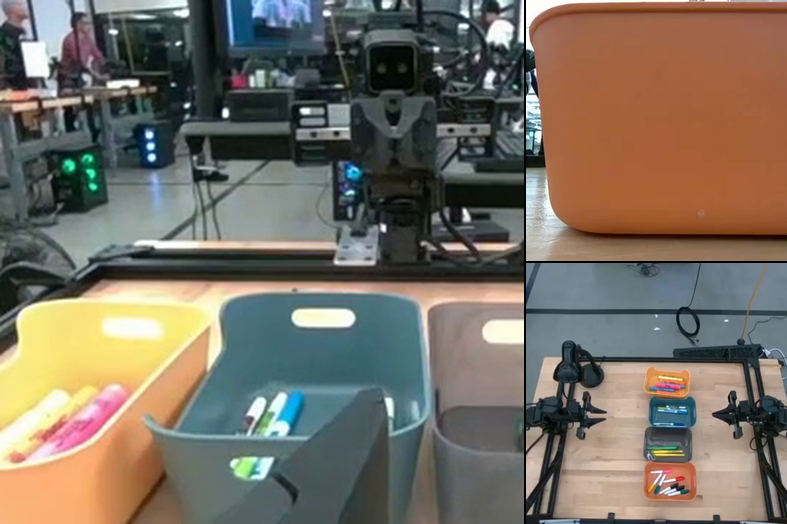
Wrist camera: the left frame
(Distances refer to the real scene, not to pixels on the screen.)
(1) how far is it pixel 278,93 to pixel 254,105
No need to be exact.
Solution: 5 cm
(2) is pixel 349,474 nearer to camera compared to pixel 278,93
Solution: yes
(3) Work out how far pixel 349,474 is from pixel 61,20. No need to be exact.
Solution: 488 cm
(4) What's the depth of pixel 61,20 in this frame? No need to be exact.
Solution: 452 cm
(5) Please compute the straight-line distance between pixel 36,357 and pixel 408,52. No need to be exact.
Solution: 39 cm
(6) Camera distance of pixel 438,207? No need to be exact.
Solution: 73 cm
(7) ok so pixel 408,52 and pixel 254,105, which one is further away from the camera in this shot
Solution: pixel 254,105
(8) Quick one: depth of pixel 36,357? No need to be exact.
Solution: 50 cm
